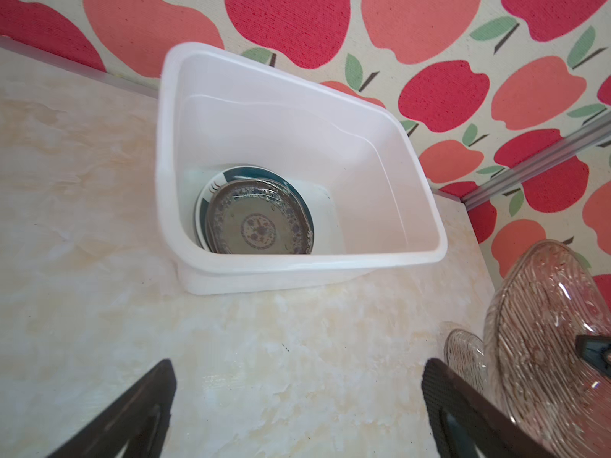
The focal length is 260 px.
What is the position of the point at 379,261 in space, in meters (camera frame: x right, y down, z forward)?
(0.075, 0.030, 0.262)

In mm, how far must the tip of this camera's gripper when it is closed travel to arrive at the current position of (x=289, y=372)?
290

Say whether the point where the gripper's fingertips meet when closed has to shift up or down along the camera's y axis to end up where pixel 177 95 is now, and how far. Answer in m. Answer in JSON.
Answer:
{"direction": "up", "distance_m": 0.167}

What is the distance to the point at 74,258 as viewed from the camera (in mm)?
288

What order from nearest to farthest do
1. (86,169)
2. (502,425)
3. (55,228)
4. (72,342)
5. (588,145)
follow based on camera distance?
(502,425), (72,342), (55,228), (86,169), (588,145)

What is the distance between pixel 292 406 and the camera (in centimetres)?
33.8

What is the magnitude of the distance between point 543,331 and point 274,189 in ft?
1.107

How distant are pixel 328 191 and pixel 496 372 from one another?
0.396 m

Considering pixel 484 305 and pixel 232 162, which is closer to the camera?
pixel 232 162

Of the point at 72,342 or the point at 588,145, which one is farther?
the point at 588,145

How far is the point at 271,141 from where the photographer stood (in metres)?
0.389

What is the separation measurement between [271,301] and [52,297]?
24.6 cm

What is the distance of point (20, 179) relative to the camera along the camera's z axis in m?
0.292

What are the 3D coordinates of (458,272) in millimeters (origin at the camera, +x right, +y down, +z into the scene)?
(369, 97, 627)

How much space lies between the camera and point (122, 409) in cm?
6.9

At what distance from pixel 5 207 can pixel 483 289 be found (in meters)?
0.873

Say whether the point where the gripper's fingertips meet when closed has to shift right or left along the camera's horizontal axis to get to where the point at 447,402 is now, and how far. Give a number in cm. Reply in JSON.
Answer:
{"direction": "right", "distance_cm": 4.7}

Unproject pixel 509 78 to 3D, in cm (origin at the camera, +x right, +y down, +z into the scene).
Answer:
(38.8, -27.0, 49.1)

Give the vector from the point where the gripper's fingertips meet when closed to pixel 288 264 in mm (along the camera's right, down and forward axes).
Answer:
(-12, -22, 116)

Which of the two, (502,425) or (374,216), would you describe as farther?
(374,216)

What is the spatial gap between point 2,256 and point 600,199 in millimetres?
1021

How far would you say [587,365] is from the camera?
0.212m

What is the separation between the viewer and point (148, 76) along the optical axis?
1.410ft

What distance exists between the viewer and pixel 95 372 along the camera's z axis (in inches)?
10.28

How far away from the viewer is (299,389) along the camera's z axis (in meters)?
0.349

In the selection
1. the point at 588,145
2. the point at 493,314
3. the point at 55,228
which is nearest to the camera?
the point at 493,314

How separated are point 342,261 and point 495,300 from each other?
0.376ft
